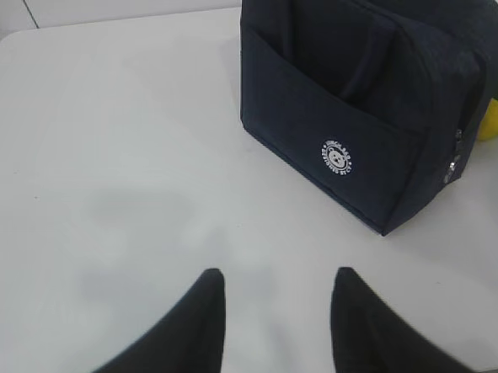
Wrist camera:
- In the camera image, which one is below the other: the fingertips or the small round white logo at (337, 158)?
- The fingertips appear below the small round white logo at (337, 158) in the camera image.
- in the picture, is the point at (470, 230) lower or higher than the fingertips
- In the picture, the point at (470, 230) appears higher than the fingertips.
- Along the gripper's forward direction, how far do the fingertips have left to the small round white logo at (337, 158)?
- Something like 25.8 cm.
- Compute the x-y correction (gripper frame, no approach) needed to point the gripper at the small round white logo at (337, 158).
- It's 5.6 cm to the right and 3.3 cm down.
